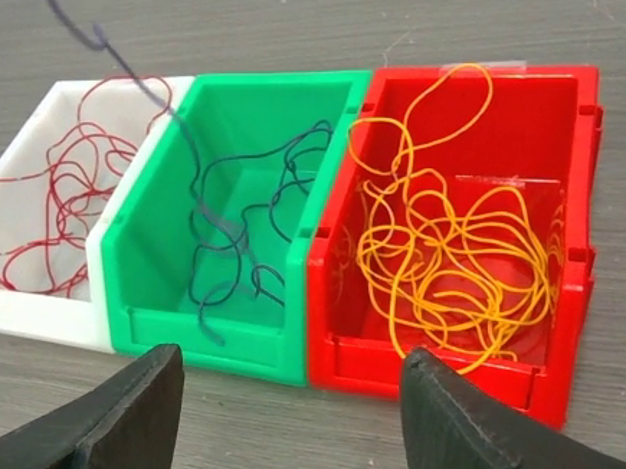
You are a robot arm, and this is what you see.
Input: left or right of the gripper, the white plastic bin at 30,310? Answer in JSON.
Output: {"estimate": "left"}
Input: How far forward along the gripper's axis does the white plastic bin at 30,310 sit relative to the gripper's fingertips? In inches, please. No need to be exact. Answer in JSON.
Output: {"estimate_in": 6}
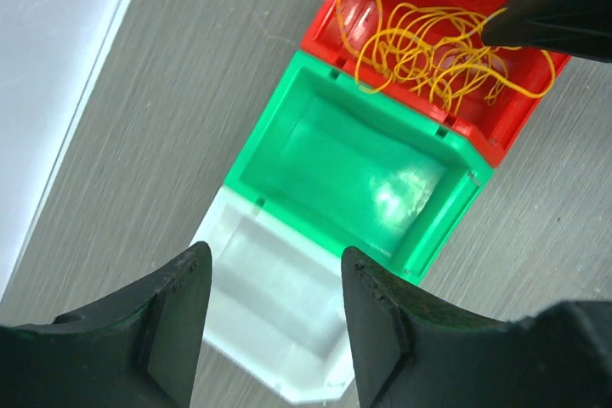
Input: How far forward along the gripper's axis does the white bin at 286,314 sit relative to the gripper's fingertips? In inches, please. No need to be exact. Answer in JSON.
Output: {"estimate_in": 3}
